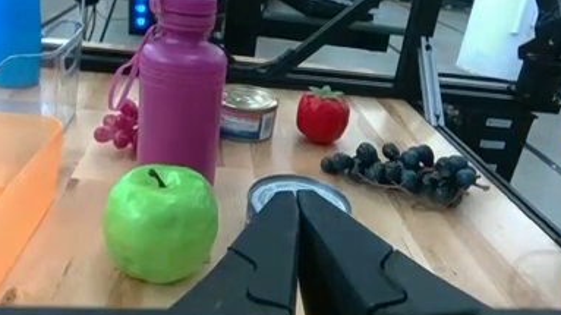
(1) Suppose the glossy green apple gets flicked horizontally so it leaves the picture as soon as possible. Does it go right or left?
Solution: Left
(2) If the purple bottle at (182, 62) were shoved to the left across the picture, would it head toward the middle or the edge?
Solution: The edge
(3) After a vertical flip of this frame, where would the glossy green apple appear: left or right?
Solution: Left
